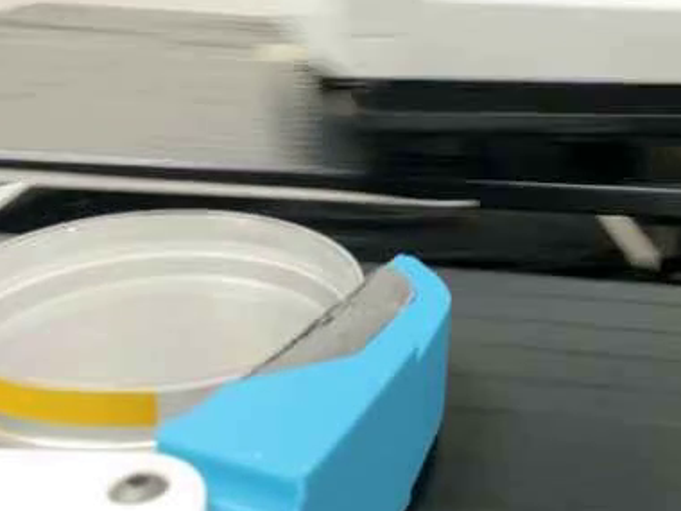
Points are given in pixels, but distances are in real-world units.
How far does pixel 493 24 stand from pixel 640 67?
6.9 cm

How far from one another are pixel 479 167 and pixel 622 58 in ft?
0.25

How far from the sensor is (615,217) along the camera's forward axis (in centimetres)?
34.0

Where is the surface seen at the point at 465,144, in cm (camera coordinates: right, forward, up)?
(5.4, 34.6, 4.8)

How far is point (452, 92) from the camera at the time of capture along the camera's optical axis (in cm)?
33.6

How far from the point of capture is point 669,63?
1.094ft

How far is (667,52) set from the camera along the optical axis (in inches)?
13.05

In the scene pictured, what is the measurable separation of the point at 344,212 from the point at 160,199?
0.260 ft

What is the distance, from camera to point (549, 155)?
351 mm

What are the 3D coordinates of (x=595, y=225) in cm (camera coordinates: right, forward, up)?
(11.0, 34.1, 1.3)

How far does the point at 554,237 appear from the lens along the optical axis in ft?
1.11

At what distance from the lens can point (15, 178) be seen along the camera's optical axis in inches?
13.81

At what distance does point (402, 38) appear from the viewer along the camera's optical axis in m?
0.32

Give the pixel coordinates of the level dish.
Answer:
(153,305)

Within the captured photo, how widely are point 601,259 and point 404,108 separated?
0.10 m
